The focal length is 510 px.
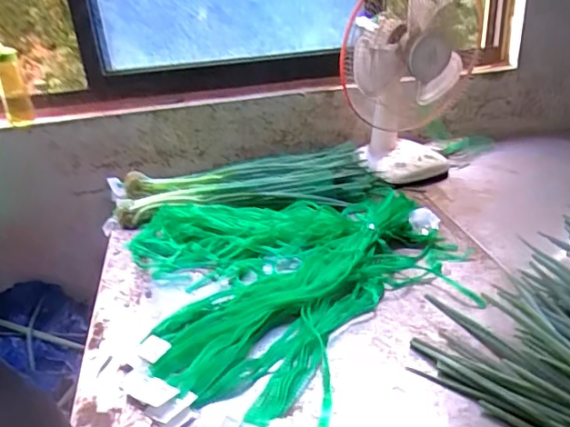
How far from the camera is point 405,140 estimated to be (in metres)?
1.475

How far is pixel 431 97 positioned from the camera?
53.09 inches

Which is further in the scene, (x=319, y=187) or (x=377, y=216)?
(x=319, y=187)

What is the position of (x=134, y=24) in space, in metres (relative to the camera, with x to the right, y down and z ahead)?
(-0.421, -0.529, 1.452)

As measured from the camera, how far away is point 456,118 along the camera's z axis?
62.49 inches

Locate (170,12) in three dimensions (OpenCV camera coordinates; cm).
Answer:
(-33.2, -58.4, 150.7)

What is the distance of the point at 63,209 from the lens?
1552mm

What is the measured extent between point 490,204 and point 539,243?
0.175 m

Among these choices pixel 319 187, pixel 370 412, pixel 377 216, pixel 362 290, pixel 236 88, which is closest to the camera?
pixel 370 412

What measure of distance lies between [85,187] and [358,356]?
1.053 meters

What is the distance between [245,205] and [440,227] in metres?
0.462

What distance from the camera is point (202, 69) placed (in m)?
1.482

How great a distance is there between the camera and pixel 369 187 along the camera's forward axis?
1.295 meters

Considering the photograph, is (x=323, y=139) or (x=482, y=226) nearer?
(x=482, y=226)

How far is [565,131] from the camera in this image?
5.982ft

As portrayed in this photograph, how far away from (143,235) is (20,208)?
57.1 cm

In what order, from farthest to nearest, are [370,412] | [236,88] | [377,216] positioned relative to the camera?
[236,88]
[377,216]
[370,412]

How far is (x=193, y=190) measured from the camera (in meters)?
1.304

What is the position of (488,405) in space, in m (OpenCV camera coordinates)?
(0.281, 0.265, 0.702)

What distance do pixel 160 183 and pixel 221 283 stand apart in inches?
16.89

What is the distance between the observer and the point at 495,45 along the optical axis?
1.572 meters

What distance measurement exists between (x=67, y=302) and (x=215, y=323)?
2.675 ft

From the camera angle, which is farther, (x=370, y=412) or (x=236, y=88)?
(x=236, y=88)
